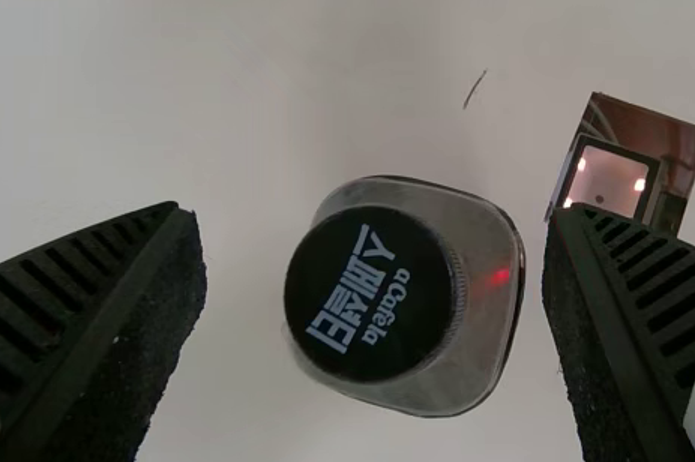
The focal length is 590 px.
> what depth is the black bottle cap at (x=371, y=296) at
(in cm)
12.6
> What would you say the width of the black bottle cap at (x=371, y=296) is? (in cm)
3.8
